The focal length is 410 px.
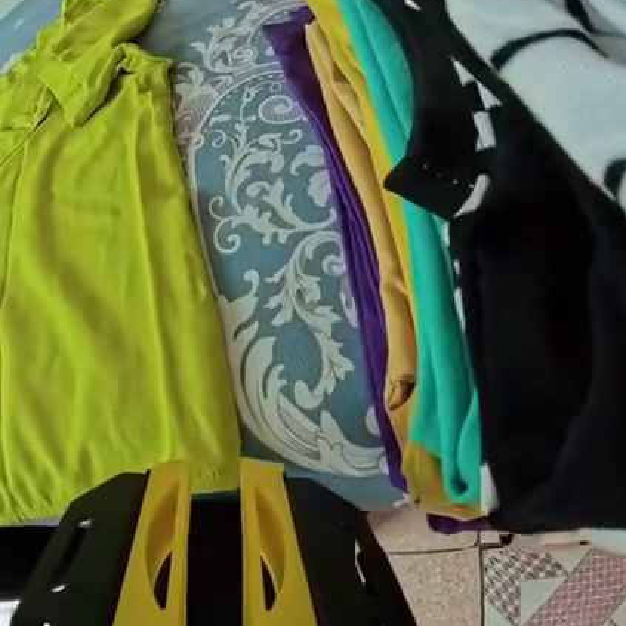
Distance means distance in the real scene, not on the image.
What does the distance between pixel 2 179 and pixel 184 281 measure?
1.259 feet

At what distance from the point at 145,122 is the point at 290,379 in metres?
0.286

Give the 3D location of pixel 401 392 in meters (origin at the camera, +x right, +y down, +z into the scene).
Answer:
(0.046, 0.038, 0.213)

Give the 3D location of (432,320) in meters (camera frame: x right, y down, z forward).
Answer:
(0.038, 0.001, 0.136)

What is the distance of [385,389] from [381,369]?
0.020 meters

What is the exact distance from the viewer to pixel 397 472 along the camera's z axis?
225 millimetres

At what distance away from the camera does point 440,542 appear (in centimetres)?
75.6

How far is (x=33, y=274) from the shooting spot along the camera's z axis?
35.4 cm

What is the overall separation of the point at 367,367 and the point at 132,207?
230 millimetres

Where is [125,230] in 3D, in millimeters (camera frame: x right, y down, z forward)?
(-147, -75, 325)

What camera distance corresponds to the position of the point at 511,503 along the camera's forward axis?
2.86 inches

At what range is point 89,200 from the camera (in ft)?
1.161

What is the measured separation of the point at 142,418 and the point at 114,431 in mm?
28

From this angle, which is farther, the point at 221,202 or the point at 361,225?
the point at 221,202

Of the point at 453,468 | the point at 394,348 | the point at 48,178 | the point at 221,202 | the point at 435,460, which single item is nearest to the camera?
the point at 453,468

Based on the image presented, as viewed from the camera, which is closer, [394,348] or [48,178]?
[394,348]

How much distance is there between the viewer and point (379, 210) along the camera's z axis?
256 millimetres

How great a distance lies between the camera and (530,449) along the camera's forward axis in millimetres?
70

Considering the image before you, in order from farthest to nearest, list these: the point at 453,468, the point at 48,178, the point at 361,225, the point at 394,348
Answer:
the point at 48,178 → the point at 361,225 → the point at 394,348 → the point at 453,468

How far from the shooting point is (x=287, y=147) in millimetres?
337

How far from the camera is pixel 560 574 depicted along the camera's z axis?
0.675 meters

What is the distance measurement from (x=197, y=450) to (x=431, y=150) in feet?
0.685
